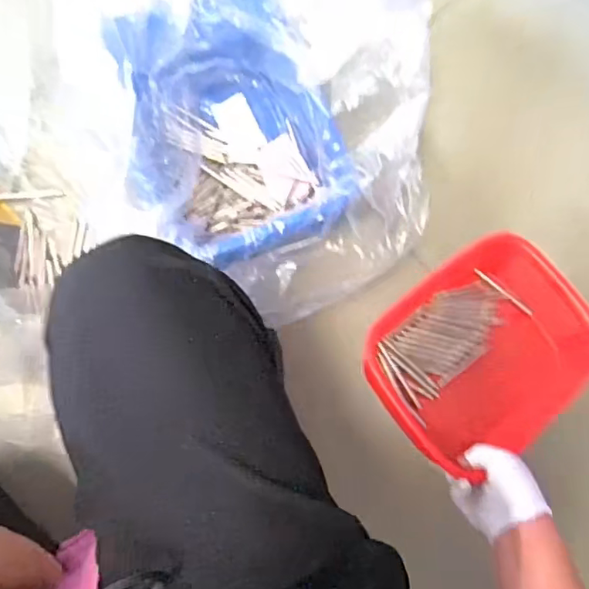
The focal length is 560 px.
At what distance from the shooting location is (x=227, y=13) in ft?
2.317

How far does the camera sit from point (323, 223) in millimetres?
735

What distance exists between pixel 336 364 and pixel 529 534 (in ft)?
1.512

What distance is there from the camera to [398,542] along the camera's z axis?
0.859 meters

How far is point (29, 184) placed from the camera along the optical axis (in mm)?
821

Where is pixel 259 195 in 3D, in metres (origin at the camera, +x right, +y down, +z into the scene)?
(-0.049, -0.139, 0.805)

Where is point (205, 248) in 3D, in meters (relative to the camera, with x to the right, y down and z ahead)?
(-0.110, -0.057, 0.703)

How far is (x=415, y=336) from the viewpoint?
67.4 cm

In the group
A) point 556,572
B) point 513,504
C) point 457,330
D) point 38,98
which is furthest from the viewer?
point 38,98

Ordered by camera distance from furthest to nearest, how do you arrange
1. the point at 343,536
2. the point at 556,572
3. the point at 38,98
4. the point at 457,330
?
the point at 38,98, the point at 457,330, the point at 556,572, the point at 343,536

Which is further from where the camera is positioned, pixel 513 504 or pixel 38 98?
pixel 38 98

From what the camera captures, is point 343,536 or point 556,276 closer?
point 343,536

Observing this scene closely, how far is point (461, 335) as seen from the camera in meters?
0.677

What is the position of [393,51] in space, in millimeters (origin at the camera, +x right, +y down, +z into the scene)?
(118, -288, 678)

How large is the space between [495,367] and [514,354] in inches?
1.11

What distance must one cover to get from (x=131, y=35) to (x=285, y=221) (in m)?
0.275

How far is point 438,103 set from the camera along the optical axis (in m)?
0.940

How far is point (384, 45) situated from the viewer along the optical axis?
26.63 inches

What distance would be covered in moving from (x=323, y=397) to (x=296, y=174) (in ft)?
1.204

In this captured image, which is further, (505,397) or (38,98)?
(38,98)

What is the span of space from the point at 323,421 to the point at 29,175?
0.582 metres

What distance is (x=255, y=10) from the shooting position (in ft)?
2.333
